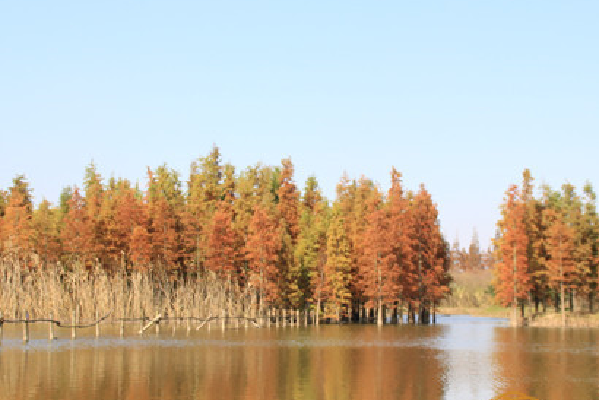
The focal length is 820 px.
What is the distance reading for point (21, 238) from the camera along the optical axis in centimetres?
6981

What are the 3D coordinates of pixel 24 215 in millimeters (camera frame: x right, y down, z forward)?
(-24195, 1362, 72415)

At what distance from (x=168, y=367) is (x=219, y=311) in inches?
1080

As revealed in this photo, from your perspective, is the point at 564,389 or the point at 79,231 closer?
the point at 564,389

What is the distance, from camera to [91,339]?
43.7 meters

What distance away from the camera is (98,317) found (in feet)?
162

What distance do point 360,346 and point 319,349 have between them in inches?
161

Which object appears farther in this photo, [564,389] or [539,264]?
[539,264]

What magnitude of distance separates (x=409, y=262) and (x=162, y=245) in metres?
22.8

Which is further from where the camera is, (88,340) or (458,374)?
(88,340)

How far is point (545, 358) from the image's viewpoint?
39087 millimetres

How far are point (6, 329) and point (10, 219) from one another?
2583 centimetres

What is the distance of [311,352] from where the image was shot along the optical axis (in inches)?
1594

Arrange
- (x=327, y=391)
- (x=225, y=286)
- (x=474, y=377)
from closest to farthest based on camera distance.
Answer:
(x=327, y=391)
(x=474, y=377)
(x=225, y=286)

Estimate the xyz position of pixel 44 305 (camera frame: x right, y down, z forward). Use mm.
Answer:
(-14692, 6115, 47391)

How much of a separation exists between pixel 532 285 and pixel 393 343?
32.1 metres

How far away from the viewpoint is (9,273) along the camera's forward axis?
4542 cm

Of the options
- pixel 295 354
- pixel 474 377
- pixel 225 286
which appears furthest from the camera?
pixel 225 286

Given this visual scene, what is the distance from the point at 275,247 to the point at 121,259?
42.2 ft

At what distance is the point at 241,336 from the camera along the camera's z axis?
169 feet

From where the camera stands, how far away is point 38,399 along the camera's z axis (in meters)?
22.7

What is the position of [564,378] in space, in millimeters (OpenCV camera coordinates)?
(9905, 6689, 30151)

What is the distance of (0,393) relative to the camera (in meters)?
23.5
